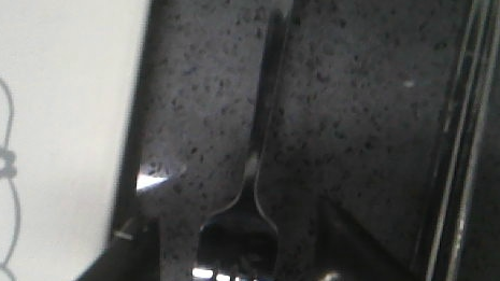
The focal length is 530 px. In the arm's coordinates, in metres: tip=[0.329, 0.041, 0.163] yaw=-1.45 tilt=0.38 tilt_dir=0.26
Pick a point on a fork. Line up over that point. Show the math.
Fork: pixel (234, 266)
Where the gripper would land: (251, 215)
Gap right in the picture ≈ -0.005 m
Gap up in the picture ≈ -0.017 m
Picture right, in the arm's axes = (cos(yaw), sin(yaw)) = (cos(-1.45), sin(-1.45)) = (0.121, -0.993)
Picture up, in the arm's axes = (-sin(yaw), cos(yaw)) = (0.993, 0.121)
Move = gap right × picture right + gap up × picture up = -0.005 × (0.121, -0.993) + (-0.017) × (0.993, 0.121) = (-0.017, 0.003) m
New position = tip + move = (0.329, 0.041) + (-0.017, 0.003) = (0.312, 0.044) m
Length of the move = √((-0.017)² + 0.003²) = 0.017 m
Lined up to begin with (within 0.02 m)? 0.017 < 0.02, so yes
